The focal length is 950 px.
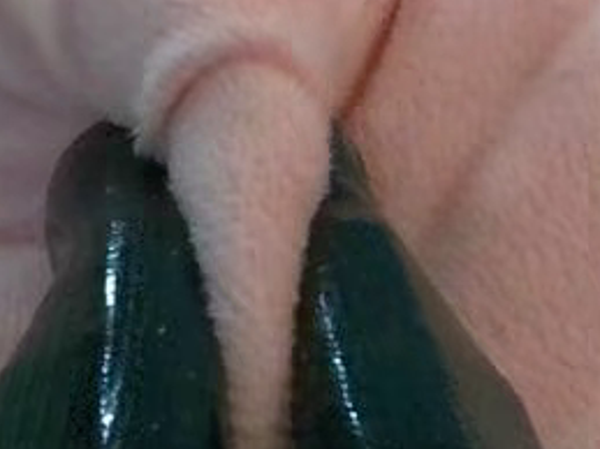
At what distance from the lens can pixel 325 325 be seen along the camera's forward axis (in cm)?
6.5

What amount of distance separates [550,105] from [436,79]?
0.46 inches

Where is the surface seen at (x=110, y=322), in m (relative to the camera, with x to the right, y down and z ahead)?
(-0.012, 0.006, 0.062)

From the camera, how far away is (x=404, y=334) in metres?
0.066

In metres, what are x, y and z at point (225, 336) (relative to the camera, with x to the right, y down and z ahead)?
(-0.005, 0.008, 0.065)

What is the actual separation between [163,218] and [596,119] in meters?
0.052

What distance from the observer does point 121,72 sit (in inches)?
3.10

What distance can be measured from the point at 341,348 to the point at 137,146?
0.023 metres

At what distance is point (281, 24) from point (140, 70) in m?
0.012

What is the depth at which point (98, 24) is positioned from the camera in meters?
0.080

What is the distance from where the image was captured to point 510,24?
10.8 centimetres

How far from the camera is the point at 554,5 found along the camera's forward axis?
0.109m

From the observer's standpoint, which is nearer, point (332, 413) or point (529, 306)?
point (332, 413)

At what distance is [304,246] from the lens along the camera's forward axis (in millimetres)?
69

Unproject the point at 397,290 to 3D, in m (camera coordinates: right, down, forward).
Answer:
(0.006, 0.004, 0.068)

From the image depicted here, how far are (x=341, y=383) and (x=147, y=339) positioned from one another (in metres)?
0.013

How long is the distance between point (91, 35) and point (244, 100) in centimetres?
2.0

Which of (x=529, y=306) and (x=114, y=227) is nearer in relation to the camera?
(x=114, y=227)

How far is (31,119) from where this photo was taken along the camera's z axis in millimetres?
97

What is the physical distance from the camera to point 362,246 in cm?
6.9
